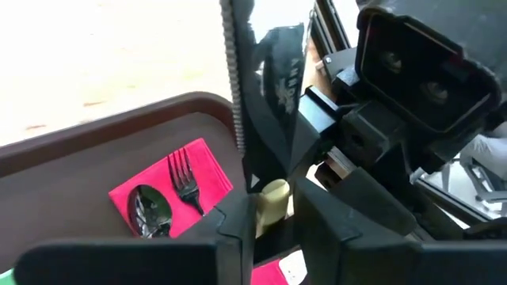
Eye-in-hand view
- Give the straight-line distance between the fork located at (180, 170) and the tool tip. (in millimeters)
- Roughly 200mm.
- Identify whether the red napkin located at (211, 179) is left or right of the gripper in the image.
- Left.
- How far should I advance the hand so its fingertips are level with the red napkin located at (211, 179)? (in millimeters)
- Roughly 176mm.
